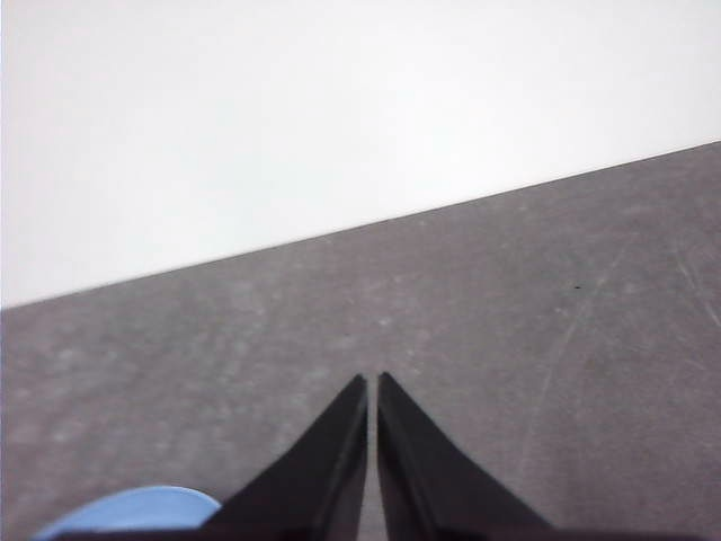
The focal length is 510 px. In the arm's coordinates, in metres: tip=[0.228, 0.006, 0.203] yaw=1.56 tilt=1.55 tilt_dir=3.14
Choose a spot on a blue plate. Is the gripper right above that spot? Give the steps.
Blue plate: at (130, 513)
Spot straight below the gripper: below the picture
Gap right in the picture ≈ -0.218 m
Gap up in the picture ≈ 0.155 m
Picture right, in the arm's axes = (cos(yaw), sin(yaw)) = (cos(1.56), sin(1.56)) = (0.011, 1.000)
Picture up, in the arm's axes = (-sin(yaw), cos(yaw)) = (-1.000, 0.011)
Move = gap right × picture right + gap up × picture up = -0.218 × (0.011, 1.000) + 0.155 × (-1.000, 0.011) = (-0.157, -0.216) m
Goal = tip + move = (0.228, 0.006) + (-0.157, -0.216) = (0.071, -0.210) m
Length of the move = √((-0.157)² + (-0.216)²) = 0.267 m
Lined up (within 0.02 m)? 0.267 ≥ 0.02, so no
